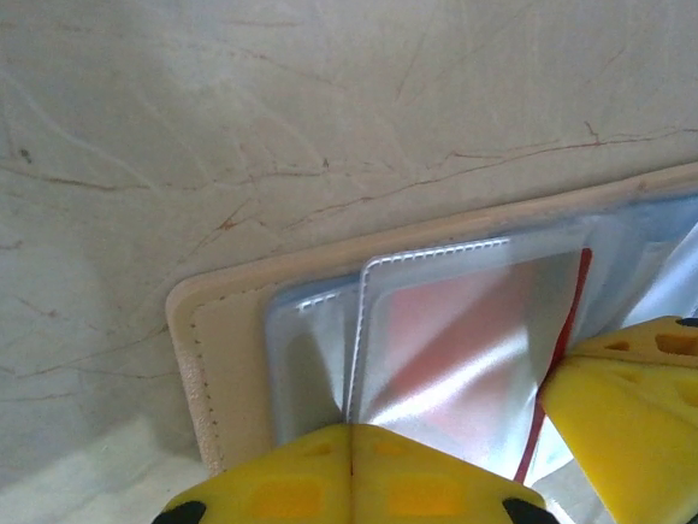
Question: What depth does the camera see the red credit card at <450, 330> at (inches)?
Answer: ~3.9 inches

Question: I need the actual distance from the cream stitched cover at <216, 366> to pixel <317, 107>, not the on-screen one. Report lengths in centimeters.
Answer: ~4.4 centimeters

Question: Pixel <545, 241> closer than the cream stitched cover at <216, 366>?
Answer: no

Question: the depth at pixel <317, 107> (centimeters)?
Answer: ~6.5 centimeters

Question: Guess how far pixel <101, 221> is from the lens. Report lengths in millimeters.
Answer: ~59 millimeters

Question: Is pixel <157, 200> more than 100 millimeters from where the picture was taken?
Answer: no

